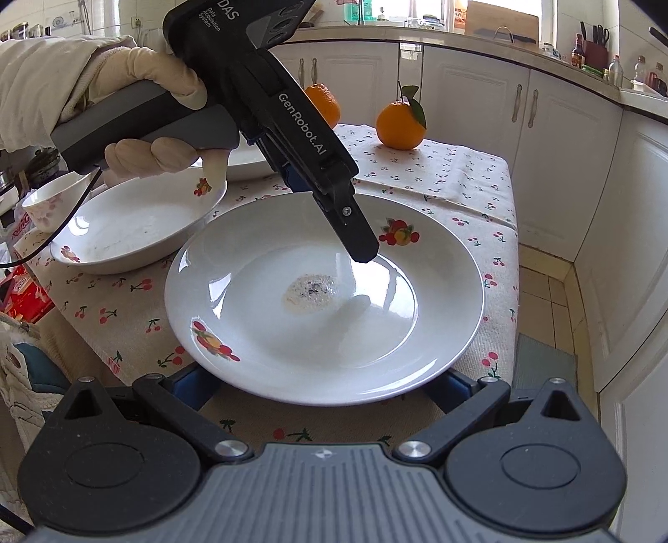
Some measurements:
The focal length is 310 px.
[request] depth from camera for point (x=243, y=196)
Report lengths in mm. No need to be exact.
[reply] 314
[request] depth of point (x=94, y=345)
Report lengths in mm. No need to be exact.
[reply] 161
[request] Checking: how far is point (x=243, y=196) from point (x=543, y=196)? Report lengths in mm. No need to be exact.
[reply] 1098
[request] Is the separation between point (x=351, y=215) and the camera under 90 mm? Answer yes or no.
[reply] No
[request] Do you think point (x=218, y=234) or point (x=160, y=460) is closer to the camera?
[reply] point (x=160, y=460)
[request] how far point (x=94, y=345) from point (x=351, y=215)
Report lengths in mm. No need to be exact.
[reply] 180
